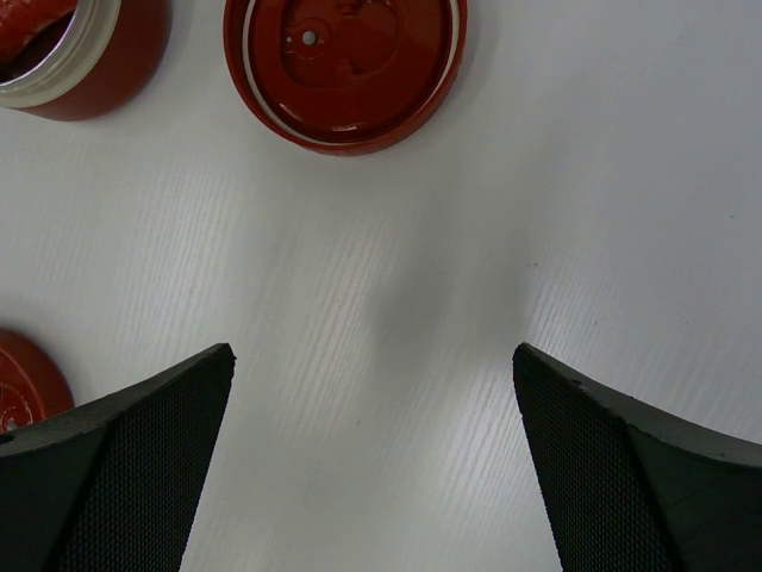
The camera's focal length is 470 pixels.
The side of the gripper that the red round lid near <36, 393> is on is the left.
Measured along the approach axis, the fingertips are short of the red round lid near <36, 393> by 4.3 centimeters.
